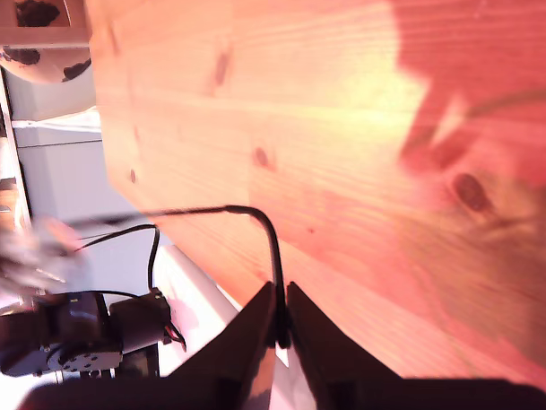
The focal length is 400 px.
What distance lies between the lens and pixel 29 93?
164.8 cm

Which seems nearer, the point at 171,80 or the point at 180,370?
the point at 180,370

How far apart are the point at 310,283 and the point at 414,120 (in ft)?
0.43

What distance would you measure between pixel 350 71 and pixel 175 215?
33.2cm

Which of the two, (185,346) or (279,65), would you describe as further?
(185,346)

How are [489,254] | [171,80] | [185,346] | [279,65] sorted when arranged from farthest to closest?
[185,346] > [171,80] > [279,65] > [489,254]

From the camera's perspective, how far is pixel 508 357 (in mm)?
158

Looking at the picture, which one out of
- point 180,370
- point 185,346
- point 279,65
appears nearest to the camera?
point 180,370

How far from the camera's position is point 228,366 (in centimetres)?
8.0

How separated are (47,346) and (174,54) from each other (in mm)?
317

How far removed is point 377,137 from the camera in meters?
0.20

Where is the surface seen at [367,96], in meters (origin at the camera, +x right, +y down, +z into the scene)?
(0.046, -0.053, 0.200)

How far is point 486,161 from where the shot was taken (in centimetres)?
15.4

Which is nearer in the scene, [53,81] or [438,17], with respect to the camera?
[438,17]

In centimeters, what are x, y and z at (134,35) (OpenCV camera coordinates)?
(-17.2, -21.1, 51.0)

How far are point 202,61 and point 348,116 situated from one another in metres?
0.19

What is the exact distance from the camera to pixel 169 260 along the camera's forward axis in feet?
1.66

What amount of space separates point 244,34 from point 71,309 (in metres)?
0.34

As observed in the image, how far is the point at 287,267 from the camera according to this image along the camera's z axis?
288 millimetres

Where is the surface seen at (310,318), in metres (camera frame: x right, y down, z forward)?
(0.010, 0.029, 0.102)

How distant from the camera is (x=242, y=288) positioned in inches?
14.07

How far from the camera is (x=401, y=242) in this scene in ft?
0.64

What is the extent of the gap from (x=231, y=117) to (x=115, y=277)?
166.4 centimetres
